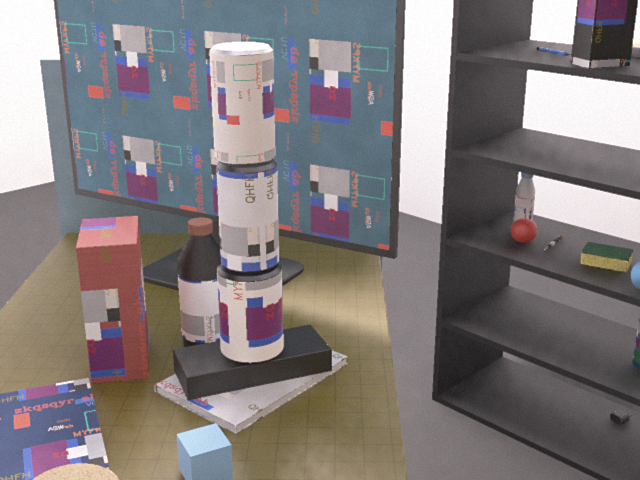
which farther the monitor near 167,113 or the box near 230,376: The monitor.
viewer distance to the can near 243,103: 85.6 cm.
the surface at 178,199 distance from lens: 129.4 cm.
